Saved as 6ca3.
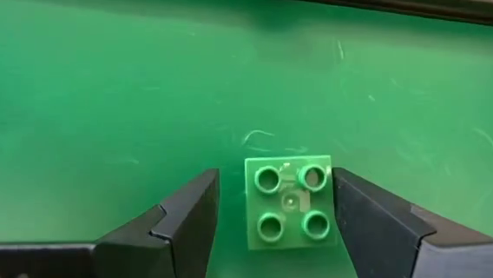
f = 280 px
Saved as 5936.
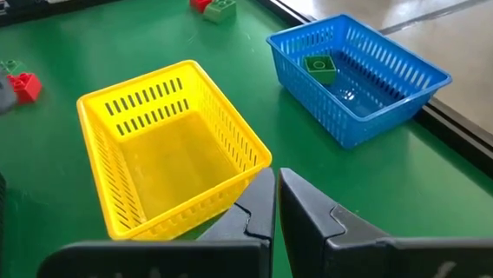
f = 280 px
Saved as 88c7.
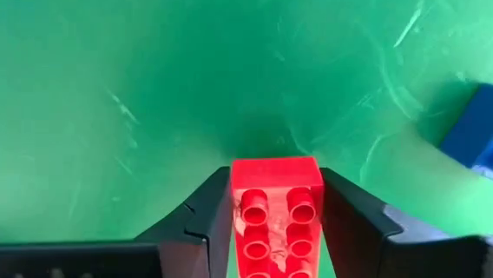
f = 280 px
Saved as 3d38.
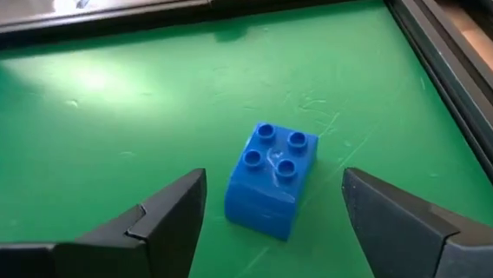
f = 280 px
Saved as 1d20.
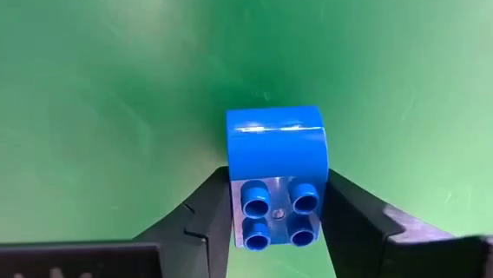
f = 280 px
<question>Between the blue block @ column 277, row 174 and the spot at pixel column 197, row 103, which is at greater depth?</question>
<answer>The spot at pixel column 197, row 103.</answer>
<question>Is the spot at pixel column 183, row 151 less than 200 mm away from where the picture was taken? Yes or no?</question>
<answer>Yes.</answer>
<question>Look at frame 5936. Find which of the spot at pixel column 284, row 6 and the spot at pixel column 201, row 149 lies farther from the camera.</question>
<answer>The spot at pixel column 284, row 6.</answer>
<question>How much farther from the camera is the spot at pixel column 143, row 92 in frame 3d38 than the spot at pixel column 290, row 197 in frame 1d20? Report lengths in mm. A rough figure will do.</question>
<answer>127 mm.</answer>
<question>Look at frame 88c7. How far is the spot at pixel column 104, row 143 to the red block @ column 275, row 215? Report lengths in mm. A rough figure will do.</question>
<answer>76 mm.</answer>
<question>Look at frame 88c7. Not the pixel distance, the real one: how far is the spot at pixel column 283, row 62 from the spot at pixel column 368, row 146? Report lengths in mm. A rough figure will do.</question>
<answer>51 mm.</answer>
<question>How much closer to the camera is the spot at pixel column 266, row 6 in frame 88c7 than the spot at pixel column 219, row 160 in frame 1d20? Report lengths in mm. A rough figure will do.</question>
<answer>27 mm.</answer>
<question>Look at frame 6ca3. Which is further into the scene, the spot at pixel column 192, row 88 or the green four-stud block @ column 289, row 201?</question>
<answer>The spot at pixel column 192, row 88.</answer>
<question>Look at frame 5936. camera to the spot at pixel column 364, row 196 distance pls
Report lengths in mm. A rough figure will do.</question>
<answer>235 mm.</answer>
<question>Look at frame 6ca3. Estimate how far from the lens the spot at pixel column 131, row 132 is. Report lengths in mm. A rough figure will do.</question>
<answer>126 mm.</answer>
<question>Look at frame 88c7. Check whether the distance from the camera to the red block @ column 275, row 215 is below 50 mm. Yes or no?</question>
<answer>No.</answer>
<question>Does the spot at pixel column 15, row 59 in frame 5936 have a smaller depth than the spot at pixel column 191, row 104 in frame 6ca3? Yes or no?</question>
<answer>No.</answer>
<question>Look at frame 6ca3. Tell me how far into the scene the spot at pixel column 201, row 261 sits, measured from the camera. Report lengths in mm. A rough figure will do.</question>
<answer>84 mm.</answer>
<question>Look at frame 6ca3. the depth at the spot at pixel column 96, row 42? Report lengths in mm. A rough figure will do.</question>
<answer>131 mm.</answer>
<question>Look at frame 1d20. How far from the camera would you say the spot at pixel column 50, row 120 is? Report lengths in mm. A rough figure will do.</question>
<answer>109 mm.</answer>
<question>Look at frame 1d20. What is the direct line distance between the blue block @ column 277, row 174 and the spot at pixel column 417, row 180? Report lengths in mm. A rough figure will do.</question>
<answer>97 mm.</answer>
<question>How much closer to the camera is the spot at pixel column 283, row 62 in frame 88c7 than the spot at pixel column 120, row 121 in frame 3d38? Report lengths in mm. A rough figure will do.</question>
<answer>98 mm.</answer>
